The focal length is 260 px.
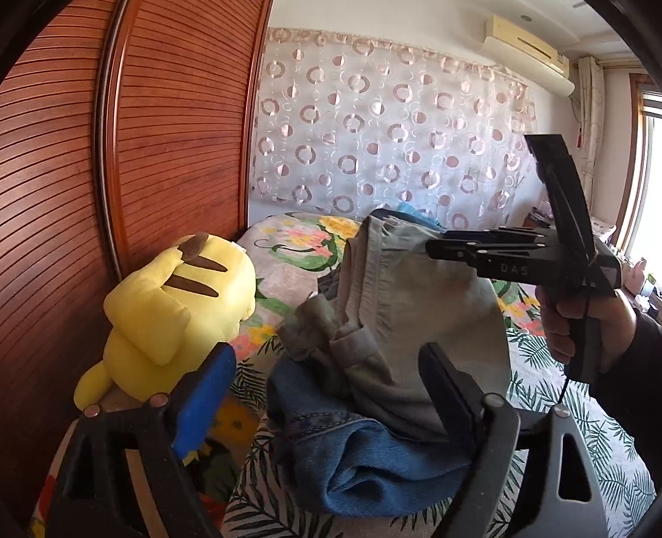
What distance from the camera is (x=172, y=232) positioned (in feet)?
2.05

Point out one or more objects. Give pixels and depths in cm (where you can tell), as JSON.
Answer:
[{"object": "yellow plush toy", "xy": [174, 307], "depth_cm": 32.1}, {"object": "circle-patterned curtain", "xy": [397, 141], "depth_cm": 171.8}, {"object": "brown slatted wardrobe door", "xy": [76, 183]}]

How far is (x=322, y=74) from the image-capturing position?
154.1 centimetres

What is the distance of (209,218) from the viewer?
0.83m

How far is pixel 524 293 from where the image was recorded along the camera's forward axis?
1.04 m

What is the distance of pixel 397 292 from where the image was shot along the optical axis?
188mm

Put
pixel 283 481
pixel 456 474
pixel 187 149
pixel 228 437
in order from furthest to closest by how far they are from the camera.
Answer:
pixel 187 149
pixel 228 437
pixel 283 481
pixel 456 474

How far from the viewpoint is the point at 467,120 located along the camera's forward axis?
153.9 cm

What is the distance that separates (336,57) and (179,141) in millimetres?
1557

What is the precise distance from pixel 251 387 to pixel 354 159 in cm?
177.0

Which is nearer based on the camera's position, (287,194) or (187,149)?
(187,149)

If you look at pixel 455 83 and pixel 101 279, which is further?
pixel 455 83

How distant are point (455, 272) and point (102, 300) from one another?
61.7cm

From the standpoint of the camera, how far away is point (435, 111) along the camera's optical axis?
61.40 inches

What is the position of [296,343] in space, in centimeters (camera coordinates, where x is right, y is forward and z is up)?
(-1.8, 13.2, -3.8)

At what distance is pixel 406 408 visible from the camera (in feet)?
0.37

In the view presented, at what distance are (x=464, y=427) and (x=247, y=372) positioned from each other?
1.293 feet

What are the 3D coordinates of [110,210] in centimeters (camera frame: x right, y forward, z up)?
(-42.5, 37.1, 11.9)
